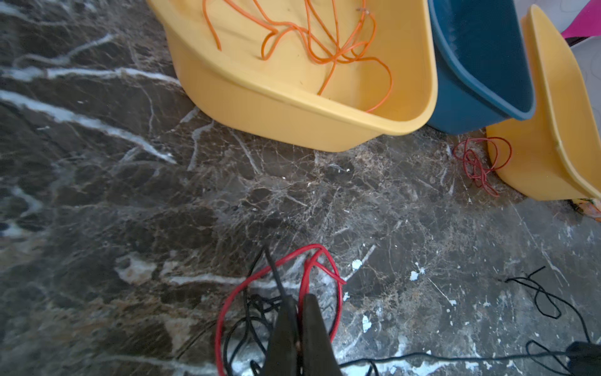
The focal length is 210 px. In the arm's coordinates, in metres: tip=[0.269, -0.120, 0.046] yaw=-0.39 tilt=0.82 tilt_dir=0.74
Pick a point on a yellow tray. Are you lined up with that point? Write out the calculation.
Yellow tray: pixel (272, 108)
Going straight down, the gripper lands at: (268, 292)
Error right in the image ≈ -0.017 m
Error up in the image ≈ 0.086 m
Image right, in the arm's axes = (cos(yaw), sin(yaw)) = (cos(-0.39), sin(-0.39)) = (0.925, -0.380)
Image up, in the arm's axes = (-sin(yaw), cos(yaw)) = (0.380, 0.925)
Move = error right · image right + error up · image up = -0.017 · (0.925, -0.380) + 0.086 · (0.380, 0.925) = (0.017, 0.086) m
Goal = tip + move = (0.269, -0.120) + (0.017, 0.086) = (0.286, -0.034) m
Distance to move = √(0.017² + 0.086²) = 0.088 m
Lined up (within 0.02 m)? 0.088 ≥ 0.02, so no
